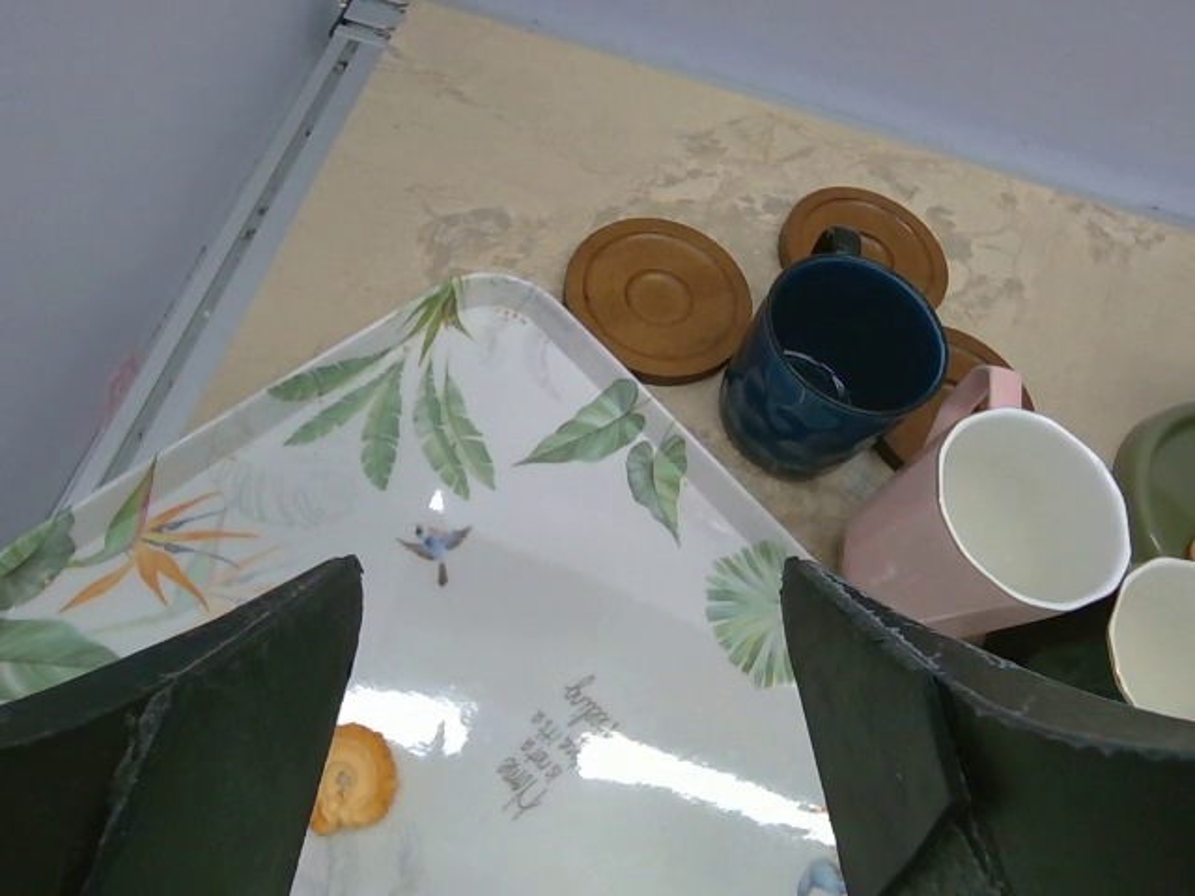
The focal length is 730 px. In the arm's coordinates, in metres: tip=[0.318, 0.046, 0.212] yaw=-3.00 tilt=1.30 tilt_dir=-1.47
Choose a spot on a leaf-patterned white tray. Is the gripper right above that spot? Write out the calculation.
Leaf-patterned white tray: at (574, 672)
Where the gripper would land: (518, 700)
Gap right in the picture ≈ 0.024 m
Gap up in the picture ≈ 0.013 m
Picture right, in the arm's axes = (cos(yaw), sin(yaw)) = (cos(-3.00), sin(-3.00)) = (-0.990, -0.141)
Picture up, in the arm's axes = (-sin(yaw), cos(yaw)) = (0.141, -0.990)
Move = gap right × picture right + gap up × picture up = 0.024 × (-0.990, -0.141) + 0.013 × (0.141, -0.990) = (-0.022, -0.016) m
Goal = tip + move = (0.318, 0.046) + (-0.022, -0.016) = (0.296, 0.030) m
Length of the move = √((-0.022)² + (-0.016)²) = 0.027 m
Lined up (within 0.02 m)? 0.027 ≥ 0.02, so no
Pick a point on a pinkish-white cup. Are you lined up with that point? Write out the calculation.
Pinkish-white cup: at (998, 531)
Where the gripper would land: (518, 700)
Gap right in the picture ≈ 0.204 m
Gap up in the picture ≈ 0.068 m
Picture right, in the arm's axes = (cos(yaw), sin(yaw)) = (cos(-3.00), sin(-3.00)) = (-0.990, -0.141)
Picture up, in the arm's axes = (-sin(yaw), cos(yaw)) = (0.141, -0.990)
Move = gap right × picture right + gap up × picture up = 0.204 × (-0.990, -0.141) + 0.068 × (0.141, -0.990) = (-0.192, -0.096) m
Goal = tip + move = (0.318, 0.046) + (-0.192, -0.096) = (0.126, -0.050) m
Length of the move = √((-0.192)² + (-0.096)²) = 0.215 m
Lined up (within 0.02 m)? 0.215 ≥ 0.02, so no
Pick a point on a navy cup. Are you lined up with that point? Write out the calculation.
Navy cup: at (841, 355)
Where the gripper would land: (518, 700)
Gap right in the picture ≈ 0.162 m
Gap up in the picture ≈ 0.178 m
Picture right, in the arm's axes = (cos(yaw), sin(yaw)) = (cos(-3.00), sin(-3.00)) = (-0.990, -0.141)
Picture up, in the arm's axes = (-sin(yaw), cos(yaw)) = (0.141, -0.990)
Move = gap right × picture right + gap up × picture up = 0.162 × (-0.990, -0.141) + 0.178 × (0.141, -0.990) = (-0.135, -0.199) m
Goal = tip + move = (0.318, 0.046) + (-0.135, -0.199) = (0.183, -0.153) m
Length of the move = √((-0.135)² + (-0.199)²) = 0.240 m
Lined up (within 0.02 m)? 0.240 ≥ 0.02, so no
